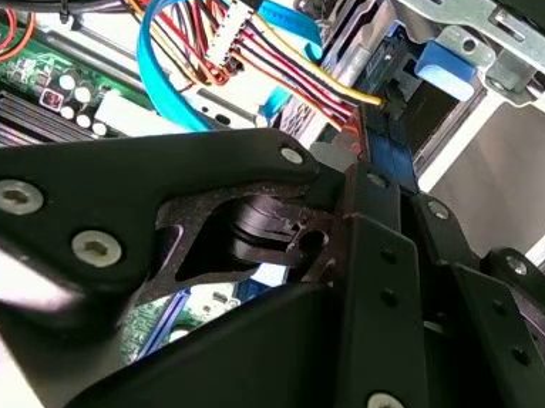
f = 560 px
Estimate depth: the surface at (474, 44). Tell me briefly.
The surface at (474, 44) has a depth from the camera of 148 millimetres.
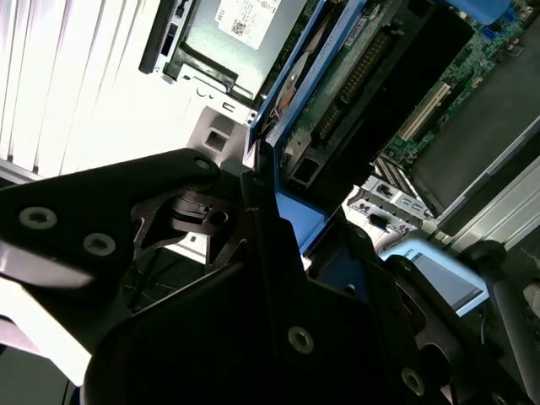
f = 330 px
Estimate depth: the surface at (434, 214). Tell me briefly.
The surface at (434, 214) has a depth from the camera of 367 millimetres.
